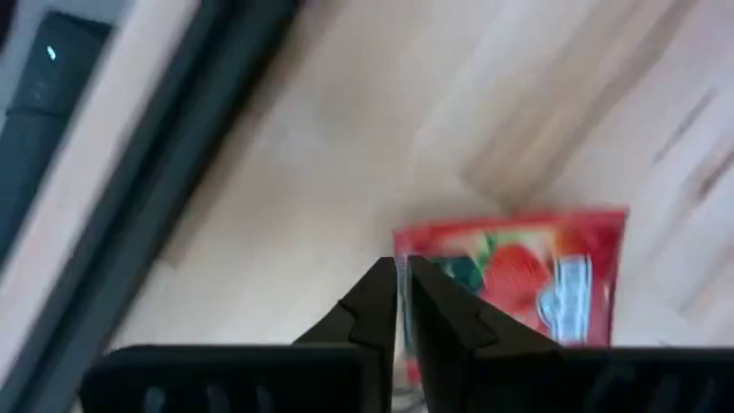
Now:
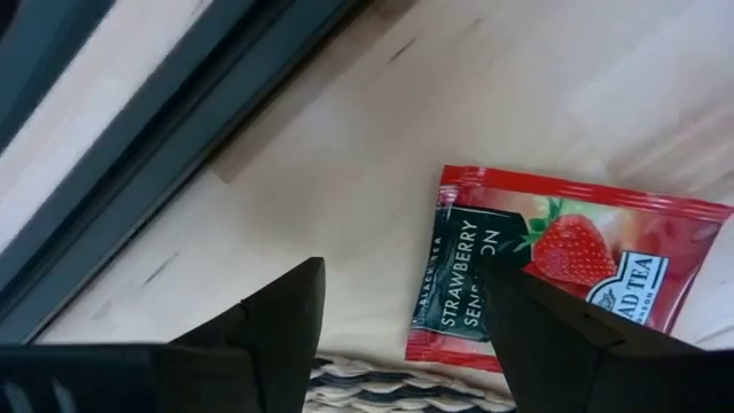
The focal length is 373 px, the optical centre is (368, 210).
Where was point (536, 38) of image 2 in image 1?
[351, 92]
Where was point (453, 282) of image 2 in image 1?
hidden
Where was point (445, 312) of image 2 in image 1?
hidden
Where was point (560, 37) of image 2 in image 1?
[368, 87]
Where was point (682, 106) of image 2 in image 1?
[479, 108]
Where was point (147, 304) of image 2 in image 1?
hidden
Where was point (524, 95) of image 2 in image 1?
[360, 135]
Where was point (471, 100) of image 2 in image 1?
[323, 149]
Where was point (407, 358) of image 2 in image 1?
hidden
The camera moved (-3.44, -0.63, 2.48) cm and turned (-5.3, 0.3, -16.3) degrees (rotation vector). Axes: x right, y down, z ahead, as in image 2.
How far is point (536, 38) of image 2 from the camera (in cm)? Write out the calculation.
Same point in image 1: (351, 92)
Lens distortion: small
Without the rotation = (351, 92) rotated by (5.3, -0.3, 16.3) degrees = (388, 53)
Parallax in x = 388 - 536 = -148 px
Pixels from centre = 388 - 368 = 20 px
Depth = (focal length × move right - pixels from centre × move ahead) / parallax = (373 × (-3.44) - 20 × 2.48) / (-148) = (-1283.12 - 49.6) / (-148) = -1332.72 / (-148) = 9.0 cm
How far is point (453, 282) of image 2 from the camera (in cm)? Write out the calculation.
Same point in image 1: hidden, so can't triangulate
Depth ≈ 11.1 cm
